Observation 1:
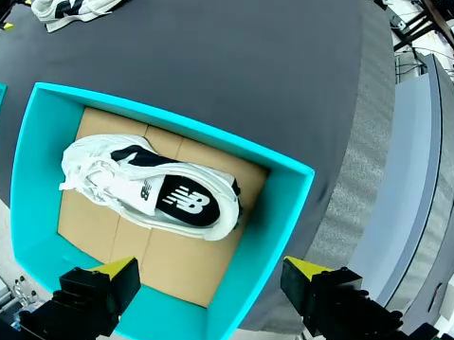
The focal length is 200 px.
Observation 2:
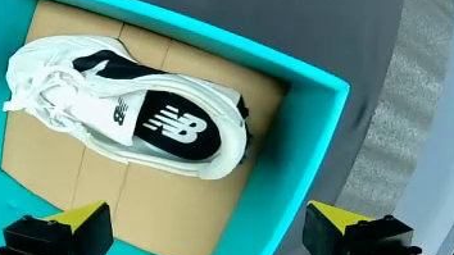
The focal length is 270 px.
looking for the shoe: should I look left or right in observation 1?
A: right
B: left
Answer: B
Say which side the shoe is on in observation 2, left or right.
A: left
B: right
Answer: A
